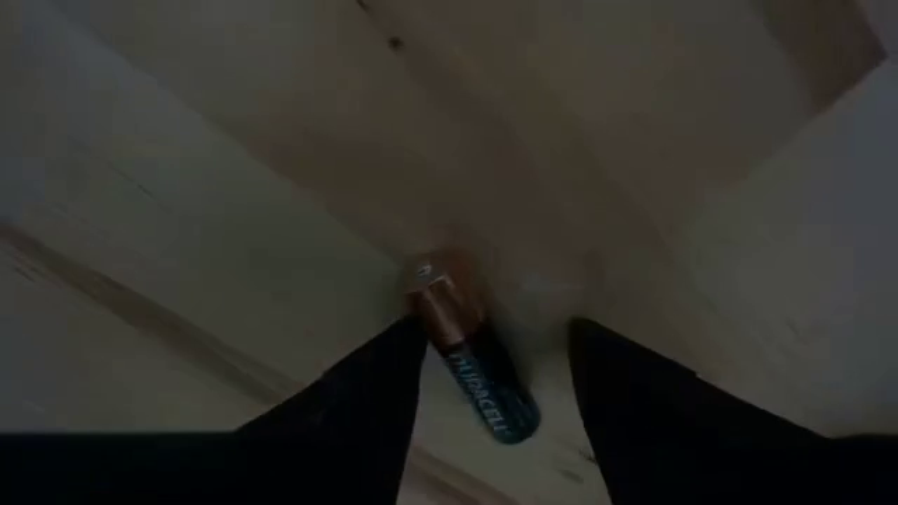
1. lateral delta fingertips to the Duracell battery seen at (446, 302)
1.2 cm to the left.
